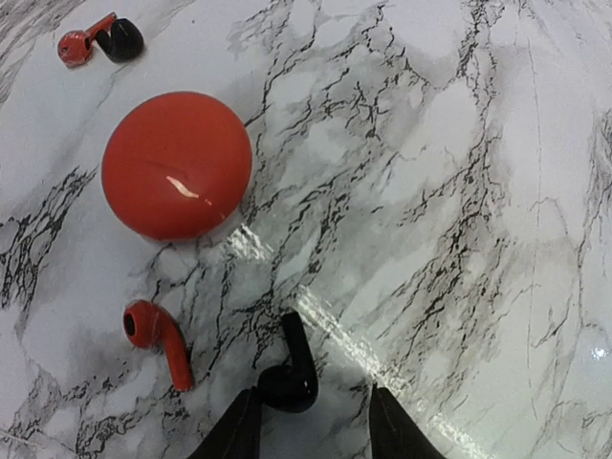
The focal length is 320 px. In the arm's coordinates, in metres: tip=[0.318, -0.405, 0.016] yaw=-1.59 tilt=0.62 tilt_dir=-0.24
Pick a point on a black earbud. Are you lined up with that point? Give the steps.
Black earbud: pixel (124, 45)
Where the gripper would land, going straight down: (315, 404)
Error right in the picture ≈ -0.078 m
Error up in the picture ≈ 0.134 m
Picture right, in the arm's axes = (cos(yaw), sin(yaw)) = (cos(-1.59), sin(-1.59)) = (-0.019, -1.000)
Picture up, in the arm's axes = (-sin(yaw), cos(yaw)) = (1.000, -0.019)
Move = error right * picture right + error up * picture up = -0.078 * (-0.019, -1.000) + 0.134 * (1.000, -0.019) = (0.135, 0.075) m
New position = tip + move = (0.318, -0.405) + (0.135, 0.075) = (0.453, -0.330) m
Length of the move = sqrt(0.135^2 + 0.075^2) = 0.154 m
Lined up (within 0.02 m)? 0.154 >= 0.02, so no
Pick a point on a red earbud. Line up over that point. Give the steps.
Red earbud: pixel (149, 324)
Where the gripper would land, going straight down: (315, 404)
Error right in the picture ≈ -0.049 m
Error up in the picture ≈ 0.026 m
Picture right, in the arm's axes = (cos(yaw), sin(yaw)) = (cos(-1.59), sin(-1.59)) = (-0.019, -1.000)
Picture up, in the arm's axes = (-sin(yaw), cos(yaw)) = (1.000, -0.019)
Move = error right * picture right + error up * picture up = -0.049 * (-0.019, -1.000) + 0.026 * (1.000, -0.019) = (0.027, 0.049) m
New position = tip + move = (0.318, -0.405) + (0.027, 0.049) = (0.345, -0.356) m
Length of the move = sqrt(0.027^2 + 0.049^2) = 0.056 m
Lined up before the move (within 0.02 m)? 0.056 >= 0.02, so no
